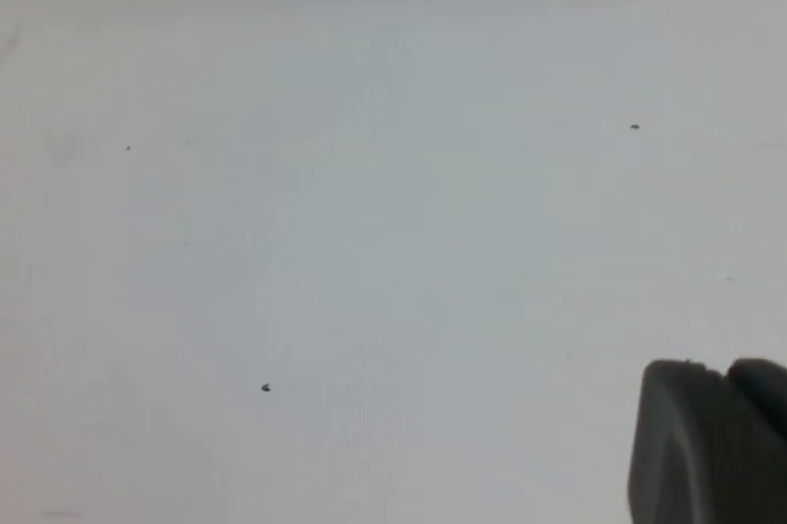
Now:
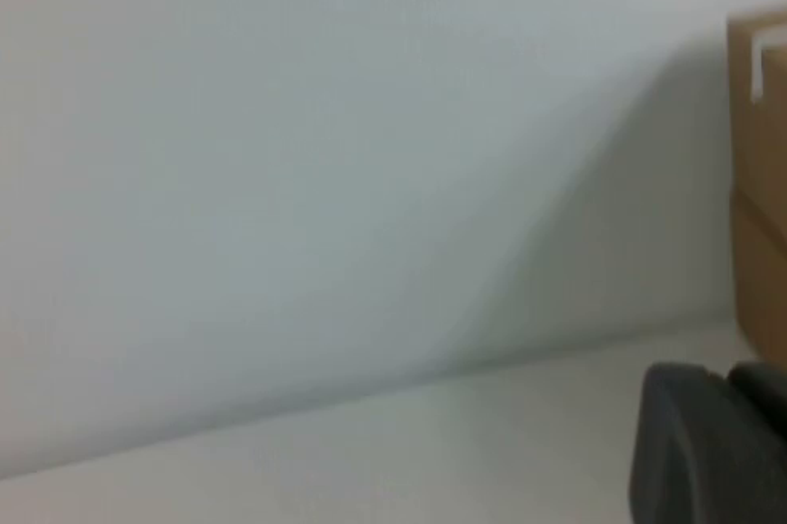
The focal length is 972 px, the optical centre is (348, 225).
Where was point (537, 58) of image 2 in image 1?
out of view
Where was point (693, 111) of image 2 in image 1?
out of view
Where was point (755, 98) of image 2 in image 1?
out of view
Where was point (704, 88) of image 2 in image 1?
out of view
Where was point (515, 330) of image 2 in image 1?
out of view
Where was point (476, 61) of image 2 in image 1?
out of view
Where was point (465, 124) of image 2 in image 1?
out of view
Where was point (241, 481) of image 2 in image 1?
out of view
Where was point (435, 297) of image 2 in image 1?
out of view
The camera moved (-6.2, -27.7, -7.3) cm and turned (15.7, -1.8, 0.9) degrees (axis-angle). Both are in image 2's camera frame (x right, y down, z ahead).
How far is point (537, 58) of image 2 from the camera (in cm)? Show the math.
Same point in image 1: out of view, so can't triangulate
Estimated depth ≈ 52.4 cm
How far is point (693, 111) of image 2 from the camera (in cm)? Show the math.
Same point in image 1: out of view, so can't triangulate
Estimated depth ≈ 54.7 cm
